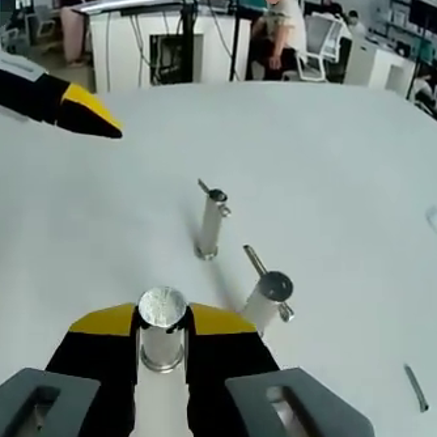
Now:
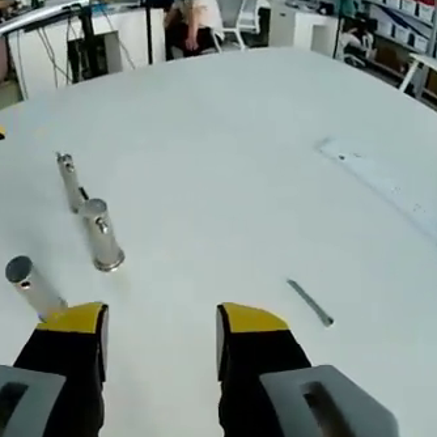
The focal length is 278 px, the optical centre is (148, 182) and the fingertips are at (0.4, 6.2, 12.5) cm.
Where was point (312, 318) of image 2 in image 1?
[413, 402]
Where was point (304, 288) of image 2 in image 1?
[414, 374]
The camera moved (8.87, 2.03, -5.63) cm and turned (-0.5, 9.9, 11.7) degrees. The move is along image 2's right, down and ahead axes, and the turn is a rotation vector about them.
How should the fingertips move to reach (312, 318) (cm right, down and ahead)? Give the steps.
Match in image 1: (413, 402)
Lens distortion: too large to triangulate
Estimated depth ≈ 16.5 cm
Right of the camera ≈ 12.5 cm
Down from the camera ≈ 10.3 cm
From the fingertips = (right, down, depth) − fingertips = (12.5, 10.3, 16.5) − (0.4, 6.2, 12.5) = (12.1, 4.1, 4.0) cm
Between the fingers? no
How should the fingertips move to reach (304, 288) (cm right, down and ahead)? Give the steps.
Match in image 1: (414, 374)
Lens distortion: too large to triangulate
Estimated depth ≈ 18.6 cm
Right of the camera ≈ 12.5 cm
Down from the camera ≈ 8.5 cm
From the fingertips = (right, down, depth) − fingertips = (12.5, 8.5, 18.6) − (0.4, 6.2, 12.5) = (12.1, 2.3, 6.1) cm
Between the fingers? no
